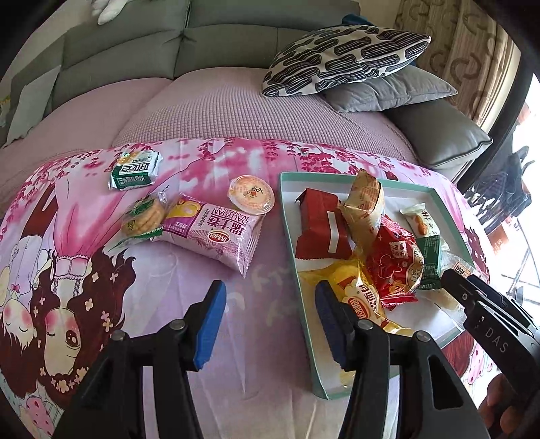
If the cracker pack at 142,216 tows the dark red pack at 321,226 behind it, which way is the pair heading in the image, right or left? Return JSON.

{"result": "left"}

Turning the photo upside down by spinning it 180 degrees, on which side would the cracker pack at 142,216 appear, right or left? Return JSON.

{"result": "right"}

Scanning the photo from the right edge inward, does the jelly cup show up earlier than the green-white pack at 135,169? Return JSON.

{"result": "yes"}

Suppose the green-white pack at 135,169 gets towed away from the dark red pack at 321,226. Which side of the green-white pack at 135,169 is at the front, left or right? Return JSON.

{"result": "left"}

